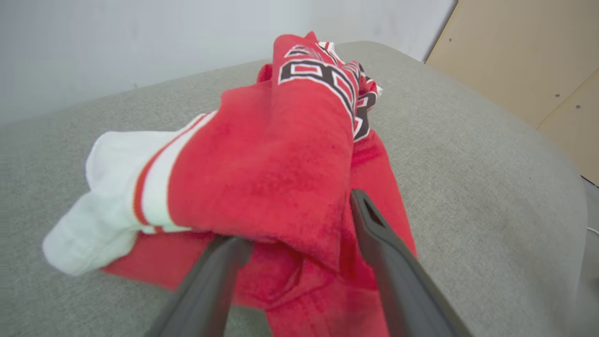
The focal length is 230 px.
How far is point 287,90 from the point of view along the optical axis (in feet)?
0.36

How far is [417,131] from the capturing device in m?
0.28

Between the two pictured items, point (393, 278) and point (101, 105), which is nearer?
point (393, 278)

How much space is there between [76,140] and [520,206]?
1.415 ft

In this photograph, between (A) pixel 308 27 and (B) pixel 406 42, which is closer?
(A) pixel 308 27

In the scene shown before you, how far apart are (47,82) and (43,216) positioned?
302 mm

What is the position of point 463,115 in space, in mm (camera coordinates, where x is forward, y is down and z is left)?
(344, -74, -249)

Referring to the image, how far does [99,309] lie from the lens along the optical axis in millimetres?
117

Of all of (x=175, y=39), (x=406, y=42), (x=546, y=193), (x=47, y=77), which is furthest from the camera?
(x=406, y=42)

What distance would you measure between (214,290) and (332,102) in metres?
0.09

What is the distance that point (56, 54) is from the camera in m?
0.30

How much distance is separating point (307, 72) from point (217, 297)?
0.331 ft

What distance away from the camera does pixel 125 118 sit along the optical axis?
217 millimetres

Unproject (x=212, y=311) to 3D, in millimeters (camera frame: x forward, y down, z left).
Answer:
(60, 39, 23)

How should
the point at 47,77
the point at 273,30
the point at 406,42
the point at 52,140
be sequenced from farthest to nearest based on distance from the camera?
the point at 406,42 > the point at 273,30 > the point at 47,77 > the point at 52,140

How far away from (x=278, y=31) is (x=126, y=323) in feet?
1.89

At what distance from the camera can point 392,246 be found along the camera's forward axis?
72 mm

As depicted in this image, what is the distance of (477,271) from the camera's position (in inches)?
6.73

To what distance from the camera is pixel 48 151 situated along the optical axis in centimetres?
19.1

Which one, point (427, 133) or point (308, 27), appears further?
point (308, 27)

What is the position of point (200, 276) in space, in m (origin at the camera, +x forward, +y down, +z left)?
(0.064, 0.032, 0.028)

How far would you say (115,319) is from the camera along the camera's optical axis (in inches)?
4.52

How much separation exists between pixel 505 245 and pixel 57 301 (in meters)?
0.32
